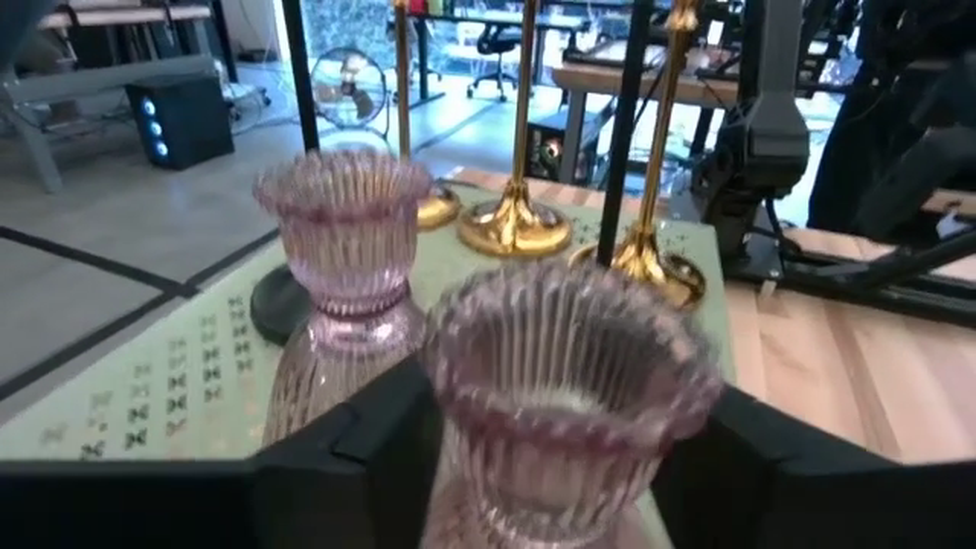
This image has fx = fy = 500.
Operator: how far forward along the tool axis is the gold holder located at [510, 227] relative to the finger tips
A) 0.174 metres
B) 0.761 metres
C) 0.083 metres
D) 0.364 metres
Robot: A)
